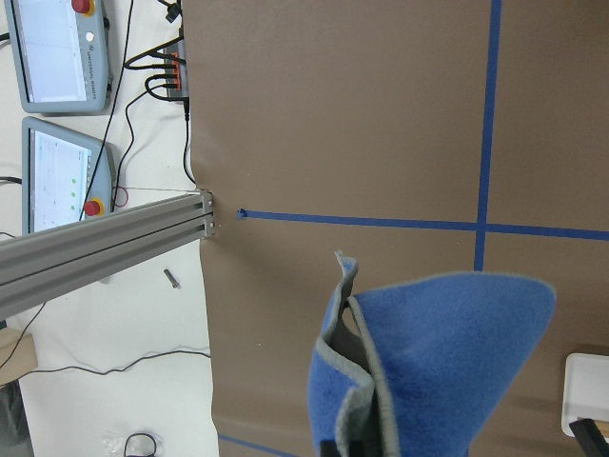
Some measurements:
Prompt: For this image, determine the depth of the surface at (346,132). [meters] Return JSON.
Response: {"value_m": 0.554}

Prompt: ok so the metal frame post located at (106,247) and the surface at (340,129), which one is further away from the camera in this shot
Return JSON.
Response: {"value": "surface at (340,129)"}

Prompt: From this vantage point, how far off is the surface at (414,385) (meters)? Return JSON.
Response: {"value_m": 0.170}

